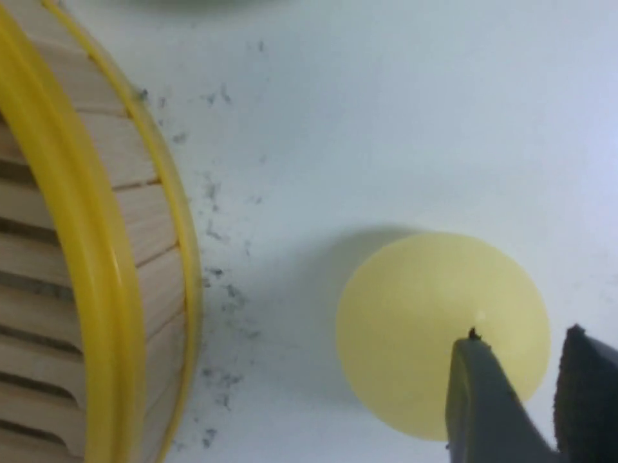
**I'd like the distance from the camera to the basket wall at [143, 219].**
The distance from the camera to the basket wall at [143, 219] is 13.8 centimeters.

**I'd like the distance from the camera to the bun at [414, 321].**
The distance from the camera to the bun at [414, 321] is 14.1 centimeters.

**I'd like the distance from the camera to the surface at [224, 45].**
The distance from the camera to the surface at [224, 45] is 16.4 centimeters.

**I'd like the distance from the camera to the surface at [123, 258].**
The distance from the camera to the surface at [123, 258] is 11.1 centimeters.

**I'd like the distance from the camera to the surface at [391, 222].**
The distance from the camera to the surface at [391, 222] is 16.9 centimeters.

